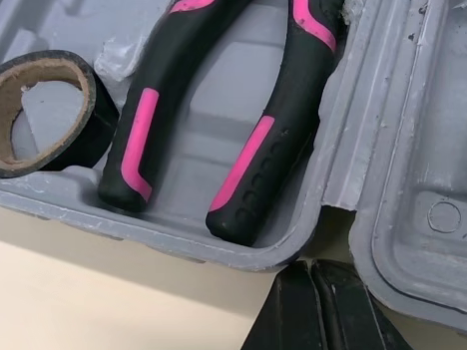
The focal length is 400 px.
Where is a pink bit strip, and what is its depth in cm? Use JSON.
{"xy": [262, 128], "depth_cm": 9.5}
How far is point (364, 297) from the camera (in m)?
0.081
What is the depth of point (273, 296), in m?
0.082
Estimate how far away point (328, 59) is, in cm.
10.1
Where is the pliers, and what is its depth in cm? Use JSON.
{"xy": [192, 26], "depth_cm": 10.9}
